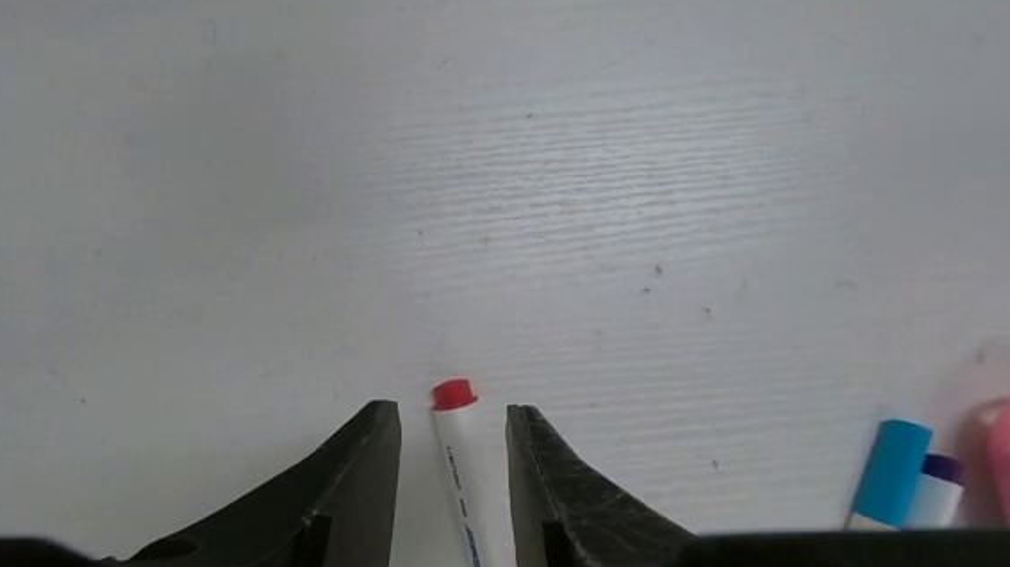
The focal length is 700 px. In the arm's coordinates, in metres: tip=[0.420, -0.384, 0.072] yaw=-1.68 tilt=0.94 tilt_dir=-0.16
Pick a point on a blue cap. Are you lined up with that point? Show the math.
Blue cap: at (887, 491)
Spot straight below the gripper: (444, 407)
Gap right in the image ≈ 0.127 m
Gap up in the image ≈ -0.025 m
Image right, in the arm's axes = (cos(yaw), sin(yaw)) = (cos(-1.68), sin(-1.68)) = (-0.109, -0.994)
Image up, in the arm's axes = (-sin(yaw), cos(yaw)) = (0.994, -0.109)
Move = gap right × image right + gap up × image up = 0.127 × (-0.109, -0.994) + (-0.025) × (0.994, -0.109) = (-0.039, -0.124) m
Target = tip + move = (0.420, -0.384) + (-0.039, -0.124) = (0.381, -0.508) m
Length of the move = √((-0.039)² + (-0.124)²) = 0.130 m
Lined up (within 0.02 m)? 0.130 ≥ 0.02, so no
